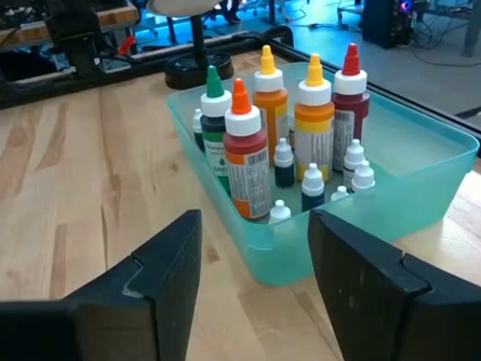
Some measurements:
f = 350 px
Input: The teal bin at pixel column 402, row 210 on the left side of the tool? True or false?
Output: false
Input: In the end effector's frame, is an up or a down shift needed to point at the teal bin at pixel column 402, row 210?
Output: Go down.
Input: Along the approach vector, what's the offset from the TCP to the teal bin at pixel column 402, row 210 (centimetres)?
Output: 12.8 centimetres or so.
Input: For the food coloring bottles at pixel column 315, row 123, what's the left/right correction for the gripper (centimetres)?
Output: It's 6.2 centimetres to the right.
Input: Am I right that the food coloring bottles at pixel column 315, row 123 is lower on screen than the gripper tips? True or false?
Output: False.
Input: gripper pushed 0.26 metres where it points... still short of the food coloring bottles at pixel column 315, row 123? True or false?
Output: false
